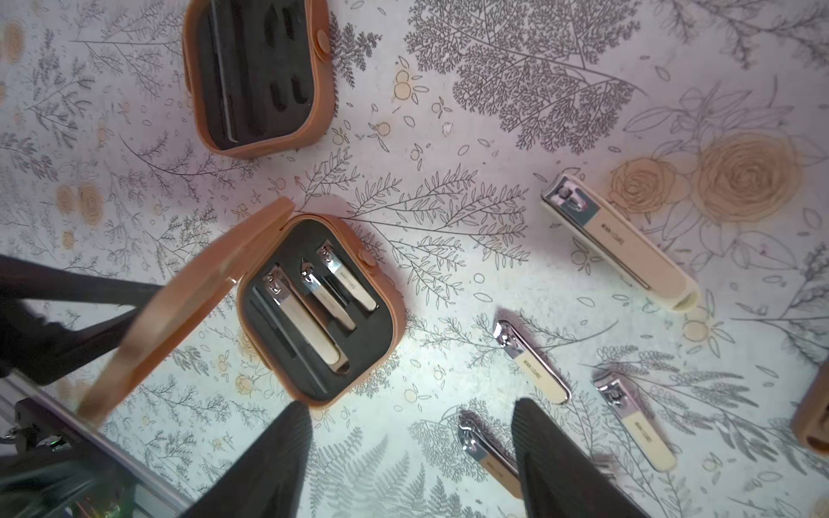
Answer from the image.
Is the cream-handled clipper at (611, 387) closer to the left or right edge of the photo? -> right
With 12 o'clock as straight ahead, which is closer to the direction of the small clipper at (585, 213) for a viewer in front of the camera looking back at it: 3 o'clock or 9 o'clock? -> 9 o'clock
